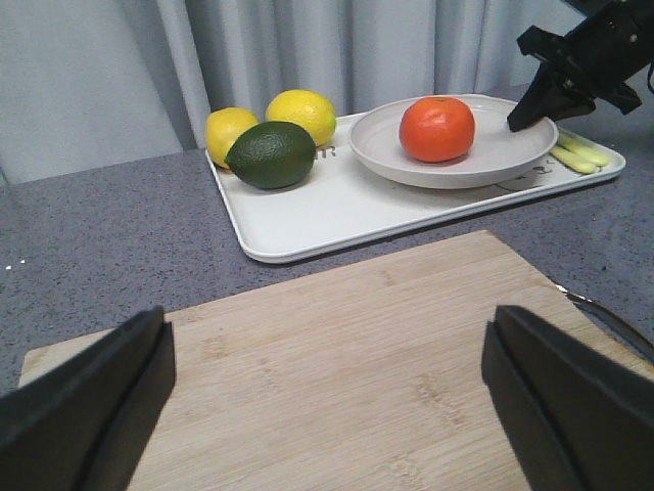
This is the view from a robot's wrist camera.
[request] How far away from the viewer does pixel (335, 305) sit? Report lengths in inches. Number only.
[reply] 12.9
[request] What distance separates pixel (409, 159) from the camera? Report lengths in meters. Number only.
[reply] 0.512
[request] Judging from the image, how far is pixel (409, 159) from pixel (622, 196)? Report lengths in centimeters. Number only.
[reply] 19.4
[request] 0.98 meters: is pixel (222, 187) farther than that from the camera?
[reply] Nope.
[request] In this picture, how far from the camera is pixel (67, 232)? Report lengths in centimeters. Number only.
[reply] 46.0
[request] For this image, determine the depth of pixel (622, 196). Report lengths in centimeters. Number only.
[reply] 45.0
